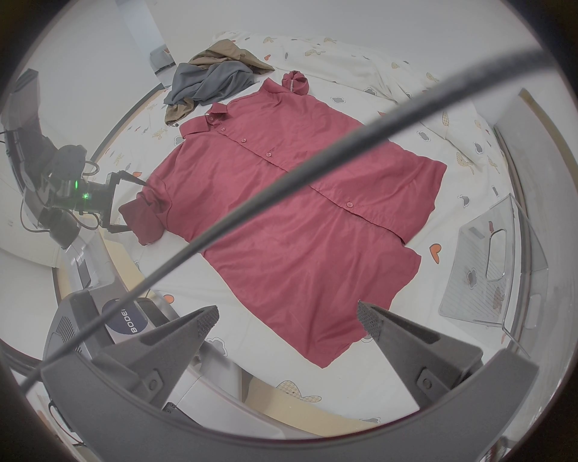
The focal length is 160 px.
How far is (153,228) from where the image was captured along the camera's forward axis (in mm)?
260

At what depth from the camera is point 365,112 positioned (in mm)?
359

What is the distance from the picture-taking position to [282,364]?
20.8cm

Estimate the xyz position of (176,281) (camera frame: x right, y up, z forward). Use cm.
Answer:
(-22.3, -10.1, 26.1)

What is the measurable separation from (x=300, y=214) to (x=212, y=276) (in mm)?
193

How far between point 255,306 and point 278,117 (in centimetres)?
44.6

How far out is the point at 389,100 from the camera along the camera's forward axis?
1.241 ft

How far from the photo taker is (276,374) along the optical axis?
20.3cm

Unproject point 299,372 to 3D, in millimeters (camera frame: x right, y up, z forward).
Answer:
(19, -232, 201)

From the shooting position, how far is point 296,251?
251 mm

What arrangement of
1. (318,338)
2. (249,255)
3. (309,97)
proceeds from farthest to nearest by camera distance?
(309,97) → (249,255) → (318,338)

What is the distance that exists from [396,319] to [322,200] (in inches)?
9.40

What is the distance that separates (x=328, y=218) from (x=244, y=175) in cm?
19.4

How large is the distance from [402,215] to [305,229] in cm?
17.9

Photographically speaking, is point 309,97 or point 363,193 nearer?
point 363,193

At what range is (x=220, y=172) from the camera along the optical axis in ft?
1.053

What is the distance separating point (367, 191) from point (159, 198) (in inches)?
17.95

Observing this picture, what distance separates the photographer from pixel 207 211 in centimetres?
29.0

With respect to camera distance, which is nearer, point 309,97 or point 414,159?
point 414,159

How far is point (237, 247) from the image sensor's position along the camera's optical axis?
26.4 centimetres

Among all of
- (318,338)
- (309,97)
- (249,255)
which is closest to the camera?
(318,338)

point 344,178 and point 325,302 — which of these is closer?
point 325,302

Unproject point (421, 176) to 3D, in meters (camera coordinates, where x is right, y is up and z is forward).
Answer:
(0.290, 0.121, 0.266)
